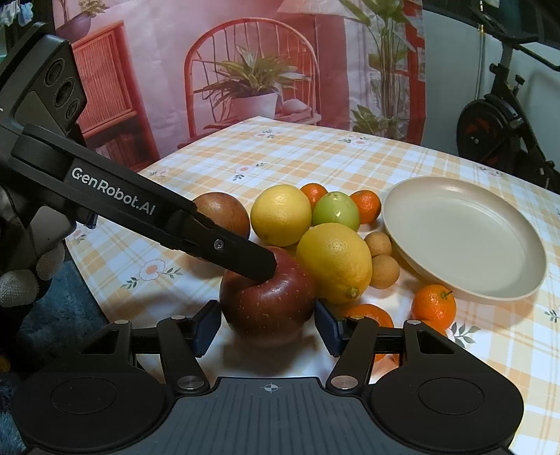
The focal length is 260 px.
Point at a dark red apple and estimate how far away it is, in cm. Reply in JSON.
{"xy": [269, 313], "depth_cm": 12.4}
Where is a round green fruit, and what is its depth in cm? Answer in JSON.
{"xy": [335, 207], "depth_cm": 22.1}
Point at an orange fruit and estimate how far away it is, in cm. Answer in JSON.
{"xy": [368, 203], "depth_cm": 24.4}
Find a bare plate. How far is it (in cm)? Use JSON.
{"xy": [455, 232], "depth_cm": 22.4}
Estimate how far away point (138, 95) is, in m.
0.565
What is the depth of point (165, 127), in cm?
65.5
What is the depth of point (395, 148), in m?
0.416
